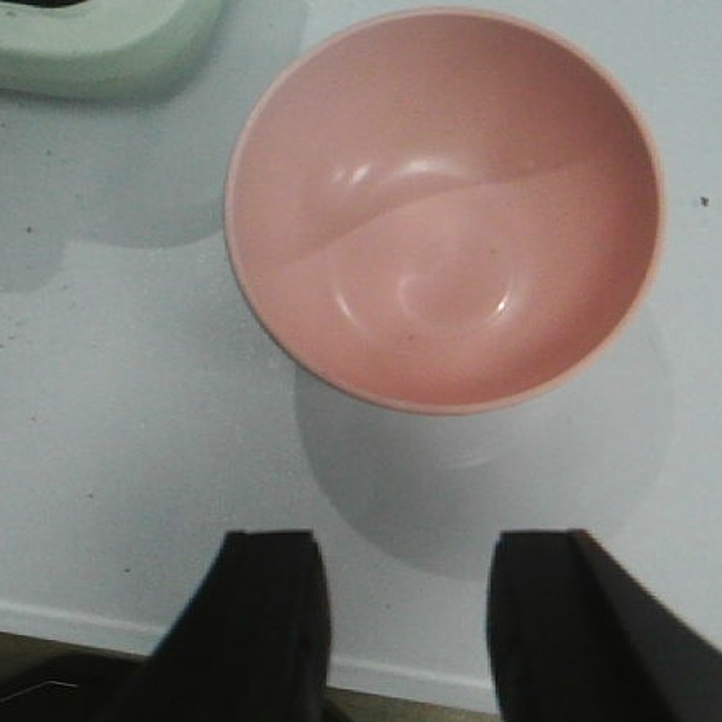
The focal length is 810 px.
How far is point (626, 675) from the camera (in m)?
0.08
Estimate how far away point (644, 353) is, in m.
0.29
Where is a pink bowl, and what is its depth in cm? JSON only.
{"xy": [447, 205], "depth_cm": 29.7}
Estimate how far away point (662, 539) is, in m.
0.28
